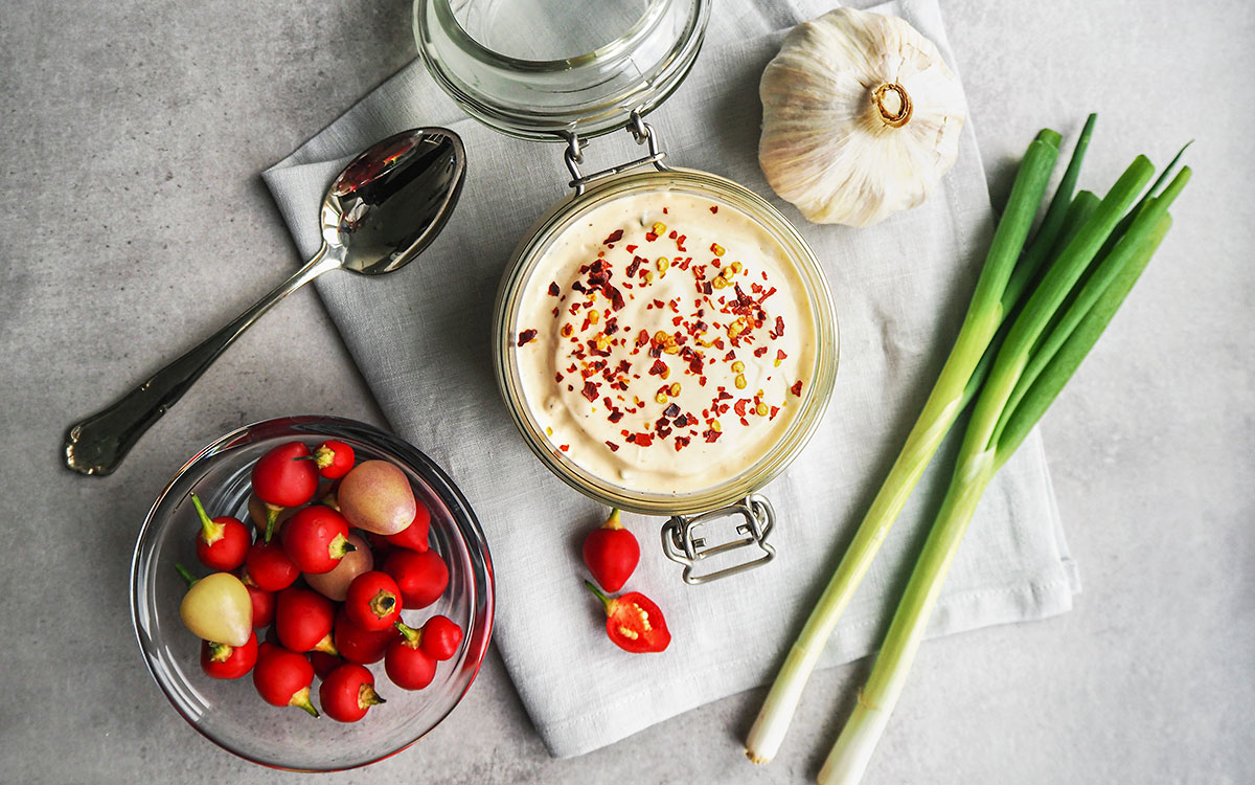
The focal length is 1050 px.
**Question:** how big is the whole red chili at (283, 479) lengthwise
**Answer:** 2.6 centimeters

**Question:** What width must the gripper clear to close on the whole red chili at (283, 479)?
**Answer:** 1.7 centimeters

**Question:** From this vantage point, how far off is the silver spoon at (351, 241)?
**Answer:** 30.1 centimeters

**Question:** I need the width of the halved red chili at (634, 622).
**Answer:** 1.7 centimeters

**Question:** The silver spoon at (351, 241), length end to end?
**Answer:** 14.4 centimeters

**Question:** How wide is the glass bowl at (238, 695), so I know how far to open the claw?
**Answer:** 9.9 centimeters

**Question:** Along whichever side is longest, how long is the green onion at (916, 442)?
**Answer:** 20.9 centimeters

